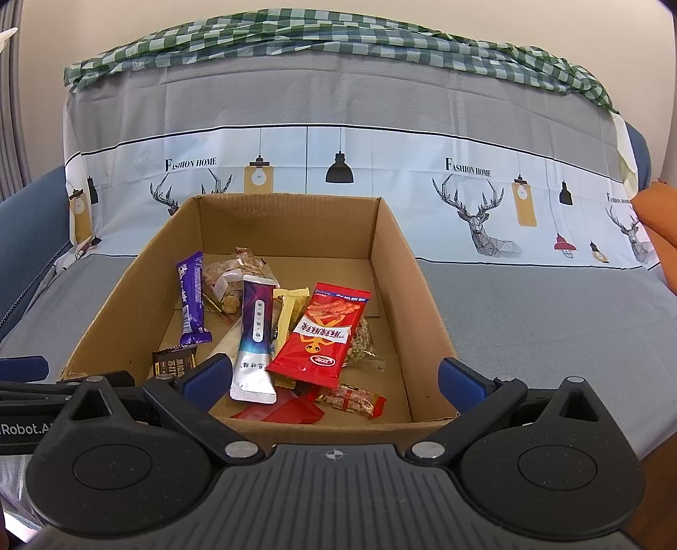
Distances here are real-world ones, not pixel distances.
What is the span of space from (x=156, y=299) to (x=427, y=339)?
0.946 ft

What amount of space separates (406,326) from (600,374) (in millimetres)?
333

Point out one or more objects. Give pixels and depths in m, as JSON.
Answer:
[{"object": "purple-and-silver sachet", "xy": [255, 339], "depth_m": 0.290}, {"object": "purple bar", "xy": [191, 298], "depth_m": 0.339}, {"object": "open cardboard box", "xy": [394, 262], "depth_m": 0.360}, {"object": "red packet", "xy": [327, 332], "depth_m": 0.305}, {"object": "green checked cloth", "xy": [339, 47], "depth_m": 0.533}, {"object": "small red candy", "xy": [351, 400], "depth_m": 0.269}]

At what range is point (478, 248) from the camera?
60.5cm

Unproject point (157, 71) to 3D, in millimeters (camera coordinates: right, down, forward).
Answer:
(-394, -469, 496)

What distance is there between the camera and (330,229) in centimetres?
45.8

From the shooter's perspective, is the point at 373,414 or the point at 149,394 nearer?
the point at 149,394

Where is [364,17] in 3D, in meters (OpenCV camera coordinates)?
(0.074, -0.697, 0.604)

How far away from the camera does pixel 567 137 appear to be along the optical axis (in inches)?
25.75

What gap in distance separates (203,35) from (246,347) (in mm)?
639

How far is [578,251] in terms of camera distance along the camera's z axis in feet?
2.04

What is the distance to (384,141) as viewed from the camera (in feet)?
2.03

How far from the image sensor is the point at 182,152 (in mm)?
579

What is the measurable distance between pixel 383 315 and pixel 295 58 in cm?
55.7

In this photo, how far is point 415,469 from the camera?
0.168 feet

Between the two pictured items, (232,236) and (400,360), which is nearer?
(400,360)

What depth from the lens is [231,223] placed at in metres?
0.45

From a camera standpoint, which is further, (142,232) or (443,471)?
(142,232)
